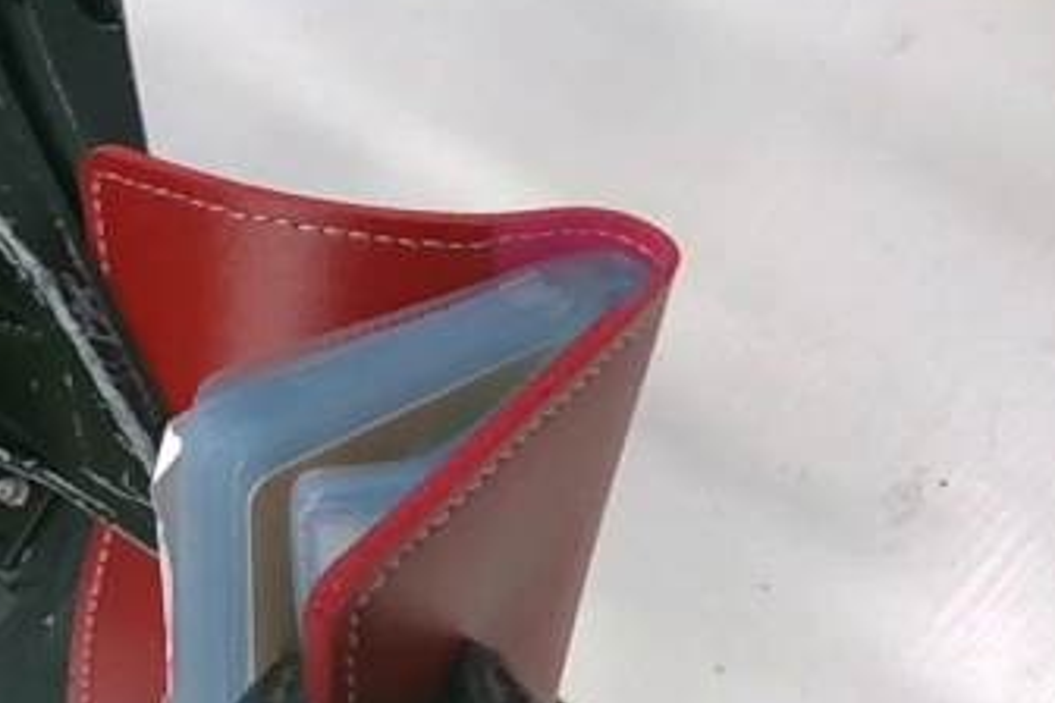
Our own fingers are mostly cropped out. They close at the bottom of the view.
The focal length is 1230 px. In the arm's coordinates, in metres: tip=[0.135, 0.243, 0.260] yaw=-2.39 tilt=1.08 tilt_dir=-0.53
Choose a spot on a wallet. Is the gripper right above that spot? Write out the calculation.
Wallet: pixel (422, 509)
Spot straight below the gripper: (796, 676)
Offset right in the picture ≈ 0.017 m, after correcting for the viewing angle (in raw pixels, the point is left of the landing spot)
Offset up in the picture ≈ 0.015 m
Picture right, in the arm's axes = (cos(yaw), sin(yaw)) = (cos(-2.39), sin(-2.39)) = (-0.731, -0.683)
Picture up, in the arm's axes = (-sin(yaw), cos(yaw)) = (0.683, -0.731)
Move = offset right × picture right + offset up × picture up = 0.017 × (-0.731, -0.683) + 0.015 × (0.683, -0.731) = (-0.002, -0.023) m
Goal = tip + move = (0.135, 0.243) + (-0.002, -0.023) = (0.133, 0.220) m
Distance to move = √((-0.002)² + (-0.023)²) = 0.023 m
Lined up (within 0.02 m)? 0.023 ≥ 0.02, so no
